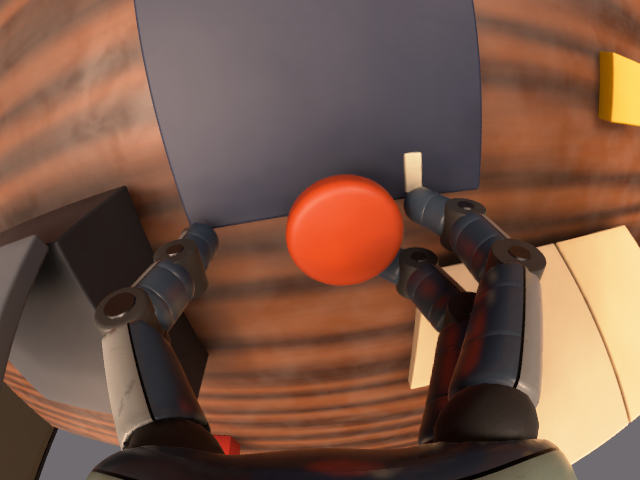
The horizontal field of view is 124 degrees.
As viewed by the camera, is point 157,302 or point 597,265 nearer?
point 157,302

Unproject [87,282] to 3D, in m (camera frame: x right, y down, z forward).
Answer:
(-0.128, 0.023, 0.127)

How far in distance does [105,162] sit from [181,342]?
0.505 ft

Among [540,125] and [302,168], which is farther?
[540,125]

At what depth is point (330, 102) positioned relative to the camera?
0.11m

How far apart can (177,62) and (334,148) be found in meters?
0.07

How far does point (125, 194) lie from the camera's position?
17.3cm

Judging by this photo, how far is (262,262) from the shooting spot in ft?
0.70

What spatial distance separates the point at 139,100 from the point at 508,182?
0.864ft

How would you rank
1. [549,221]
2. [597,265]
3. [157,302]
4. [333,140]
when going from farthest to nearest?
1. [549,221]
2. [597,265]
3. [333,140]
4. [157,302]

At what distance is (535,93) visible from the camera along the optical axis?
15.4 centimetres

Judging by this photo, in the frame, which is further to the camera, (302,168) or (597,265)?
(597,265)

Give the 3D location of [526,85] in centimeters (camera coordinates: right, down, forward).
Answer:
(14.4, -10.8, 15.2)

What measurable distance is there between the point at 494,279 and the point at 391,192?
0.232ft

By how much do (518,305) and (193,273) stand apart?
10.3 centimetres

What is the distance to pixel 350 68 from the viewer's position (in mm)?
99

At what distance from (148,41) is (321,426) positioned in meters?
0.44

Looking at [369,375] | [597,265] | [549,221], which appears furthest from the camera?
[369,375]

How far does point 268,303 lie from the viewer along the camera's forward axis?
0.766 ft

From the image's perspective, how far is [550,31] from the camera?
0.13 meters

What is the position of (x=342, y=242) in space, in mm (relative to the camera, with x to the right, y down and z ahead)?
(8, 1, 105)

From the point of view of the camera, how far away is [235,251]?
0.21 m

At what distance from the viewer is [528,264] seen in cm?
6.5
